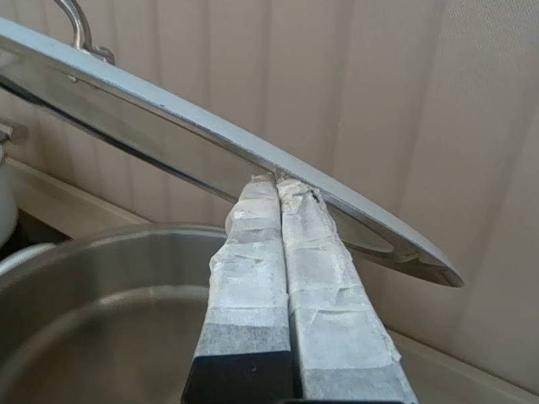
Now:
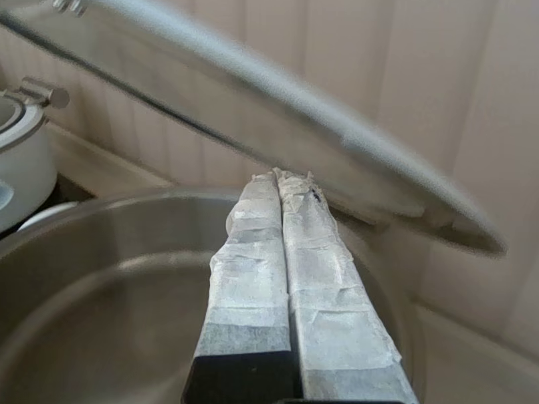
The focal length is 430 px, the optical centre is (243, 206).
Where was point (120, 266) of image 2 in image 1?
[100, 303]
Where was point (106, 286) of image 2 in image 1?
[86, 325]
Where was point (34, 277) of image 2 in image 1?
[16, 321]
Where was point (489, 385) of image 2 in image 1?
[443, 393]
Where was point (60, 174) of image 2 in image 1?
[25, 213]
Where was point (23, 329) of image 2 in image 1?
[6, 374]
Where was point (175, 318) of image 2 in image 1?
[156, 352]
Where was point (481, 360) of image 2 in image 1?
[435, 370]
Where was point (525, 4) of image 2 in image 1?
[458, 70]
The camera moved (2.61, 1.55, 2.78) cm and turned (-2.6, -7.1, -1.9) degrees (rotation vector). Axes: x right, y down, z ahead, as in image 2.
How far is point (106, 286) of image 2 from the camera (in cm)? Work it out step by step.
In image 1: (86, 325)
Lens distortion: small
Without the rotation = (86, 325) rotated by (2.6, 7.1, 1.9) degrees = (142, 296)
Parallax in x = 142 - 106 = 36 px
Pixels from centre = 142 - 243 = -101 px
Depth = (focal length × move right - pixels from centre × move ahead) / parallax = (430 × 2.61 - (-101) × 2.78) / 36 = (1122.3 - (-280.78)) / 36 = 1403.08 / 36 = 39.0 cm
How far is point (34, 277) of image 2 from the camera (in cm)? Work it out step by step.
In image 1: (16, 321)
Lens distortion: small
Without the rotation = (16, 321) rotated by (2.6, 7.1, 1.9) degrees = (79, 288)
Parallax in x = 79 - 34 = 45 px
Pixels from centre = 79 - 243 = -164 px
Depth = (focal length × move right - pixels from centre × move ahead) / parallax = (430 × 2.61 - (-164) × 2.78) / 45 = (1122.3 - (-455.92)) / 45 = 1578.22 / 45 = 35.1 cm
